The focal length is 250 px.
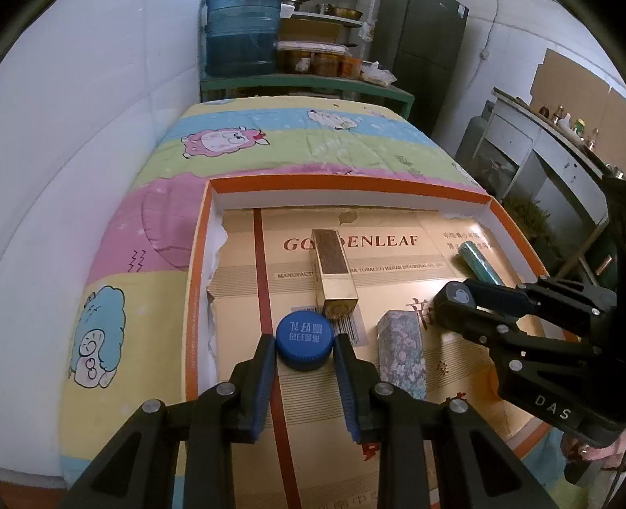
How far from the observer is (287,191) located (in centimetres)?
19.4

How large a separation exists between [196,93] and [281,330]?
781 mm

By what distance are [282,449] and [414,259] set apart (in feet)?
0.520

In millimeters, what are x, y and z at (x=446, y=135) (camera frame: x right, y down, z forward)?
(1205, -1106, 1860)

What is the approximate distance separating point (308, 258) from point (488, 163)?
154.2cm

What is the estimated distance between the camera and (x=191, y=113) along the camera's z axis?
401 mm

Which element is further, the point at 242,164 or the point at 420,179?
the point at 420,179

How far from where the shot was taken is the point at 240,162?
257 millimetres

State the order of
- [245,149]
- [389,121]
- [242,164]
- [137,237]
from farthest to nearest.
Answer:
[389,121] → [245,149] → [242,164] → [137,237]

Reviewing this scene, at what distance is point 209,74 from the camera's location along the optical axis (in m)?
0.654

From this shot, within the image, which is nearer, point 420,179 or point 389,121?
point 420,179

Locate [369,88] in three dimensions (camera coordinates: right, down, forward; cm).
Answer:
(21.7, -63.1, 77.9)

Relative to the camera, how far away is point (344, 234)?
193mm

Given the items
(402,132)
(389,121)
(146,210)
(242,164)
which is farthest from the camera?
(389,121)

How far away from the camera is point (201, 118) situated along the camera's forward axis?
37.3cm

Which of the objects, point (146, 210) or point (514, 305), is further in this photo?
point (146, 210)

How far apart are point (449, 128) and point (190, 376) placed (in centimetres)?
244.9

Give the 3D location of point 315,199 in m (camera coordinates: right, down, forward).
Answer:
(0.002, -0.046, 0.204)

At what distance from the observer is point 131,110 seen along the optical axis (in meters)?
0.216

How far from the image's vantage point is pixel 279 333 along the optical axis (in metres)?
0.117

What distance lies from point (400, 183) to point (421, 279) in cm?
9.0

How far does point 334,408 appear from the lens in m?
0.108

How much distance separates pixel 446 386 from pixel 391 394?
0.263 ft
